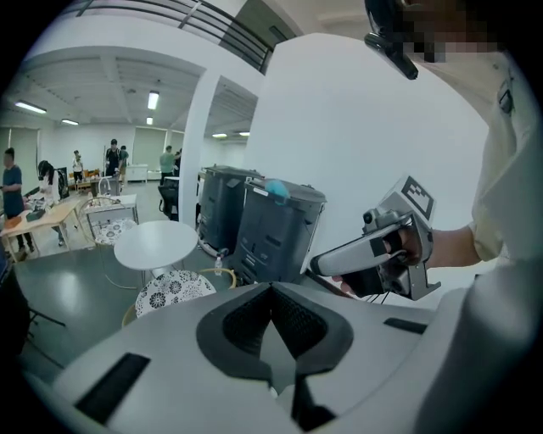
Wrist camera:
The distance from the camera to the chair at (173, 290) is 565 millimetres.
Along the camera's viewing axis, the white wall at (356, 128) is 1071 millimetres out.
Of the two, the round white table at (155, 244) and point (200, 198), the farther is point (200, 198).
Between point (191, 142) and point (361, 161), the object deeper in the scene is point (191, 142).
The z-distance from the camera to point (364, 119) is 998 millimetres.
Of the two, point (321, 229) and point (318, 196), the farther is point (321, 229).
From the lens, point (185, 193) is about 1766 millimetres away.
